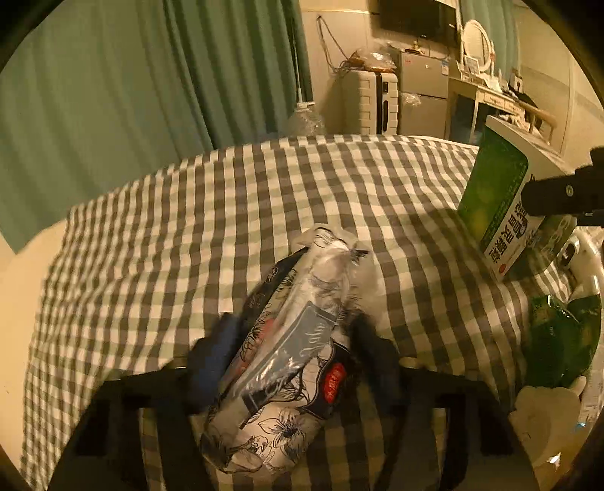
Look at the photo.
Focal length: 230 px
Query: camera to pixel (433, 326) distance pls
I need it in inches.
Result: I'd say 4.2 in.
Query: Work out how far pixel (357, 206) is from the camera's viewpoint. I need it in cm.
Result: 16.4 cm from the camera.
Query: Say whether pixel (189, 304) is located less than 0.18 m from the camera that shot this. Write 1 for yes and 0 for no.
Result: 1
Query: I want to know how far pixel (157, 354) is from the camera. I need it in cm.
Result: 11.5 cm from the camera.
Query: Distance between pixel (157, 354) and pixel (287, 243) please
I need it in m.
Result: I'd say 0.109 m.
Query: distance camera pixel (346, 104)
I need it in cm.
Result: Pixel (346, 104) sits about 131.2 cm away.
